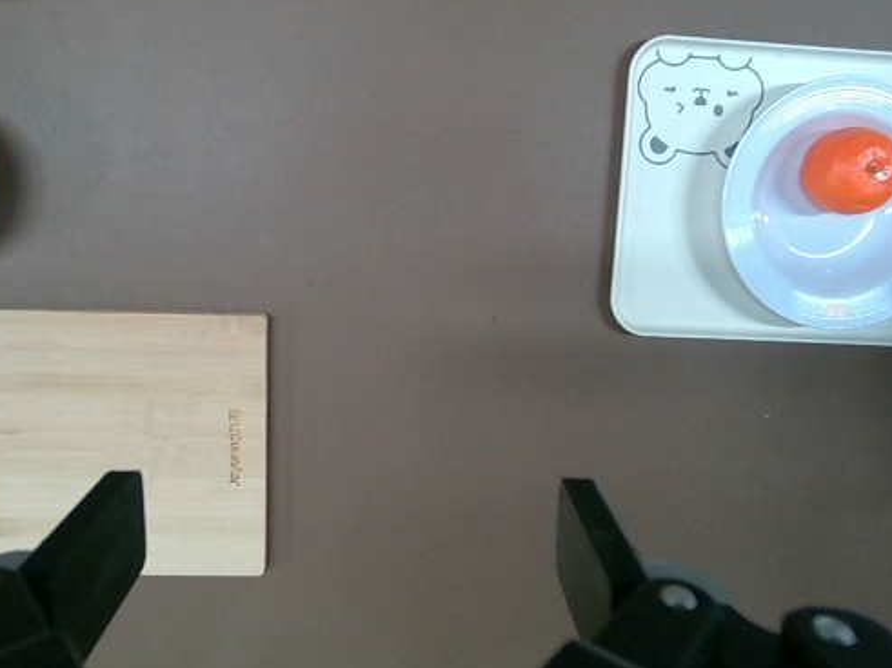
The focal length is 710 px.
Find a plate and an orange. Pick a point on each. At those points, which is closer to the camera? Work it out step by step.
Plate: at (774, 233), depth ~ 63.7 cm
Orange: at (851, 167), depth ~ 57.6 cm
Compare the depths: 57.6 < 63.7
Answer: orange
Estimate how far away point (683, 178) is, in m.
0.629
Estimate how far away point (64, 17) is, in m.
0.594
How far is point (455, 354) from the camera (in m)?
0.635
